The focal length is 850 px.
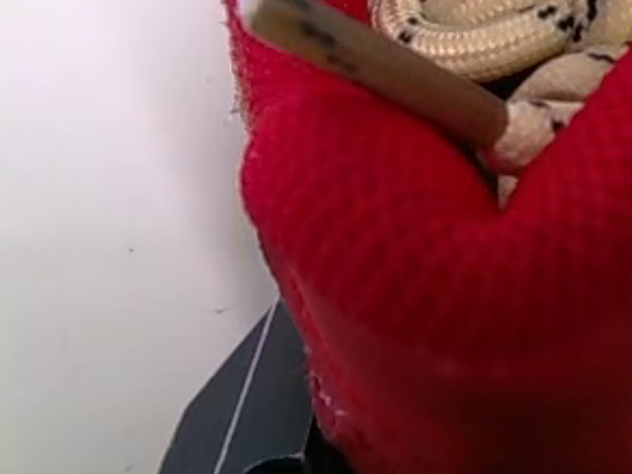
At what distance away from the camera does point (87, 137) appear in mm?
138

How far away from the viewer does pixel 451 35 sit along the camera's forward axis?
2.98 inches

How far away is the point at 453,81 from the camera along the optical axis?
2.45 inches

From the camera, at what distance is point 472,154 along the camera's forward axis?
6.4 cm

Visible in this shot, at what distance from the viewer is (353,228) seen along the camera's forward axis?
56 mm

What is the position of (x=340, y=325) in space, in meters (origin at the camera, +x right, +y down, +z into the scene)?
(0.002, 0.006, 0.057)

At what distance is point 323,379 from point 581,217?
0.078ft

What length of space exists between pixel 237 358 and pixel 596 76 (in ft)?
0.13

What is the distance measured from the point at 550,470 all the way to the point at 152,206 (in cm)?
8.5

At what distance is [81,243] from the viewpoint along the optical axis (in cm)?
12.9

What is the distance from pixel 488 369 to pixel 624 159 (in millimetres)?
16

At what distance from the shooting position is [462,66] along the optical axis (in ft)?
0.24

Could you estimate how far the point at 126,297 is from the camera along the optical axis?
12.3 centimetres

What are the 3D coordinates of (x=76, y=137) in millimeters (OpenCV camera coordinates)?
(-37, -16, 139)

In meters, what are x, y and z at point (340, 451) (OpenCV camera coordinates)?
(0.002, 0.017, 0.069)

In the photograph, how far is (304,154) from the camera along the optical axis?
58 mm
